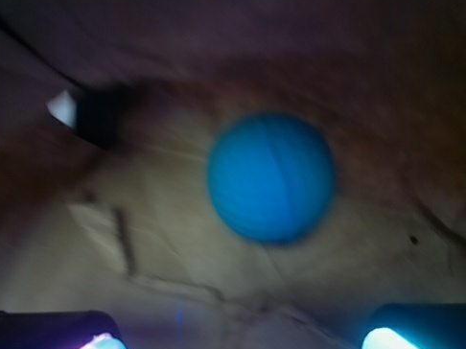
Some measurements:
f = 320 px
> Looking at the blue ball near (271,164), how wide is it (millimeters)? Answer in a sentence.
The span of the blue ball near (271,164) from edge to edge is 37 millimeters.
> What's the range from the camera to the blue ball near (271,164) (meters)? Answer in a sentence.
The camera is separated from the blue ball near (271,164) by 0.085 meters.
